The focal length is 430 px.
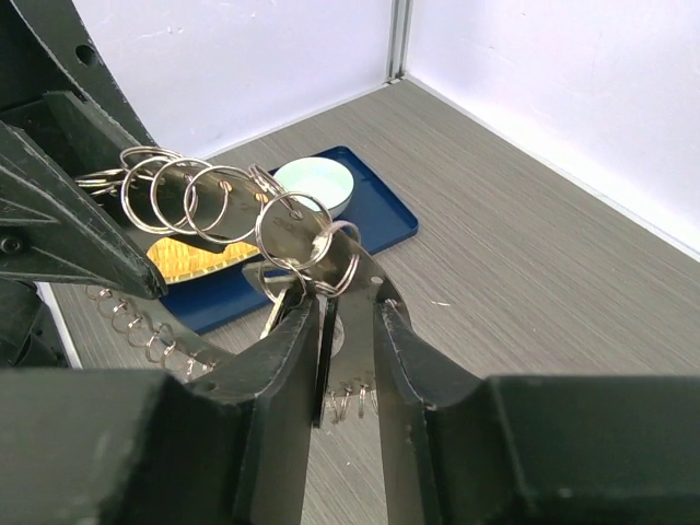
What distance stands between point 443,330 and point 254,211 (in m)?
0.40

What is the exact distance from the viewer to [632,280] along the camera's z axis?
21.41 inches

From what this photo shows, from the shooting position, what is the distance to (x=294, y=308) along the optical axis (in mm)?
138

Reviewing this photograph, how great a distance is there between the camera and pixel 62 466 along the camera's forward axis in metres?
0.03

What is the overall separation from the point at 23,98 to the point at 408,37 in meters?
0.81

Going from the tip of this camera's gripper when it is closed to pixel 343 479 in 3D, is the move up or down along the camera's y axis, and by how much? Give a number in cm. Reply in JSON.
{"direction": "down", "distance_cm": 18.4}

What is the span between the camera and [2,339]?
1.156 ft

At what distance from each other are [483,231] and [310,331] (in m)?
0.51

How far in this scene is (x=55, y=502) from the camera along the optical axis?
0.095ft

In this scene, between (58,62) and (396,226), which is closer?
(58,62)

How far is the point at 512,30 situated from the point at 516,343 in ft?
1.60

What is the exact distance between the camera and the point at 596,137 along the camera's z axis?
2.065 feet

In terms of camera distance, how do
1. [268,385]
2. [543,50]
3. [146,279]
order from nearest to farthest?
1. [268,385]
2. [146,279]
3. [543,50]

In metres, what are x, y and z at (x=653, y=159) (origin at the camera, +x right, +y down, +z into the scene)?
(0.415, -0.141, 0.582)

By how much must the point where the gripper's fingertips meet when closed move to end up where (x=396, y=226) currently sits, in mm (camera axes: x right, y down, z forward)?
(65, -66, 444)

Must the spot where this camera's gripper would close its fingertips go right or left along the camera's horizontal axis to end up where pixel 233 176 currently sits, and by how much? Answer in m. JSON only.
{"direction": "left", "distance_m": 0.031}

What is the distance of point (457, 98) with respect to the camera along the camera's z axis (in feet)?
2.62

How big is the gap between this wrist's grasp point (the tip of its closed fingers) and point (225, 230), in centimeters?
4.9

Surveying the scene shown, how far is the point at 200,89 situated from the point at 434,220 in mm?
422

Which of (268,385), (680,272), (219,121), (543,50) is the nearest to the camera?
(268,385)

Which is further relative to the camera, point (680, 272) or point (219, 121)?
point (219, 121)

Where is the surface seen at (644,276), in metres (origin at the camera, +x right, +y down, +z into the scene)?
(0.379, 0.018, 0.548)

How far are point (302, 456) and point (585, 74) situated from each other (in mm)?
677

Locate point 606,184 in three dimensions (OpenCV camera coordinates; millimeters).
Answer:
(386, -118, 643)

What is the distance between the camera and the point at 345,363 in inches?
6.47

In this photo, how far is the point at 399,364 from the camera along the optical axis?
0.09m
